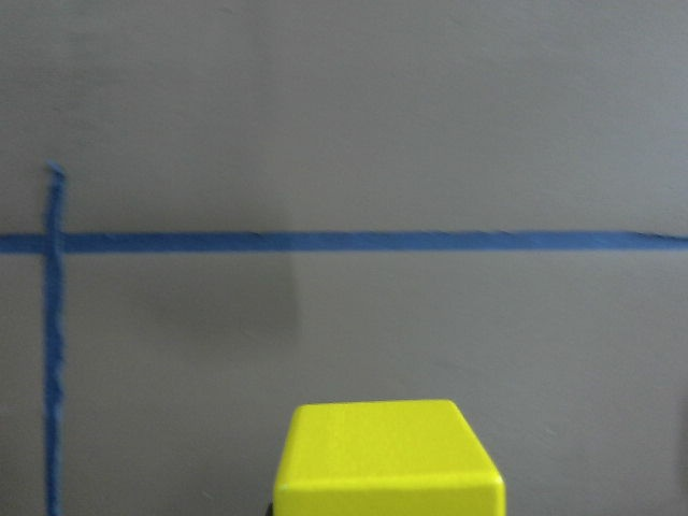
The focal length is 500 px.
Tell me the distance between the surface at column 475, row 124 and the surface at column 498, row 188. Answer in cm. 3.3
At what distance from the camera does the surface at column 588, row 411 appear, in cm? 25.2
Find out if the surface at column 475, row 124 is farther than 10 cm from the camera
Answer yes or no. yes
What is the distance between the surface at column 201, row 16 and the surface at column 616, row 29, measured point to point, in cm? 19.9
